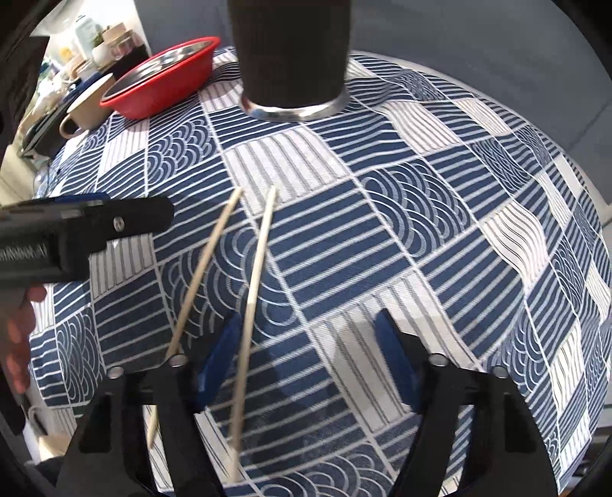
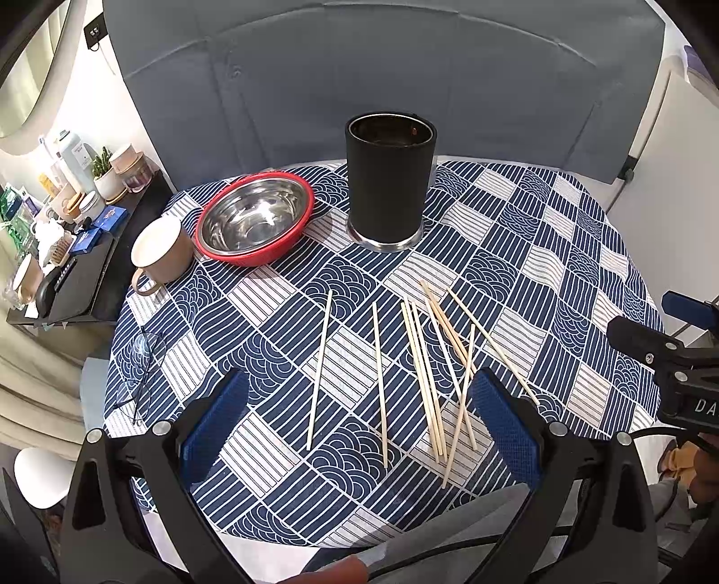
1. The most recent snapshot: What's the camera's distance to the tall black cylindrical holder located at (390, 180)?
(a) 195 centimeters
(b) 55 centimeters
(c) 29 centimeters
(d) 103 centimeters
c
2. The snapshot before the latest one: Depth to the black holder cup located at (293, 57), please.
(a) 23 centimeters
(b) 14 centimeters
b
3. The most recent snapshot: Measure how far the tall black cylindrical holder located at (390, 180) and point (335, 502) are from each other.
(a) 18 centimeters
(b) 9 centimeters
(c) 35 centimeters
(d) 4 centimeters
c
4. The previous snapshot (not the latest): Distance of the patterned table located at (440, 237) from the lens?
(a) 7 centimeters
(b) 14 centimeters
b
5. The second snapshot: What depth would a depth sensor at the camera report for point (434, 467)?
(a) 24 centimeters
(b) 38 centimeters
a
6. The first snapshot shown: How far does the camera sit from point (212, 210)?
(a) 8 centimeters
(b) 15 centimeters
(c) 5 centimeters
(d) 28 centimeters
b
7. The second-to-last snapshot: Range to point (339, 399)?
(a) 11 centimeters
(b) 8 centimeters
a
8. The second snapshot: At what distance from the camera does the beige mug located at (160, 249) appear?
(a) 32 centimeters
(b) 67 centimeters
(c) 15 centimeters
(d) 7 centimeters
a
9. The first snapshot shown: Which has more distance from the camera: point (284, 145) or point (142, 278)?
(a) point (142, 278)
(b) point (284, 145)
b
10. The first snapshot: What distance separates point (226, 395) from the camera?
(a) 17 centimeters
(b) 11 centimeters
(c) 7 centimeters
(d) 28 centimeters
b
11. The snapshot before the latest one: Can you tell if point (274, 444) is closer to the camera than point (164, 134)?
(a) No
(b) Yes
b
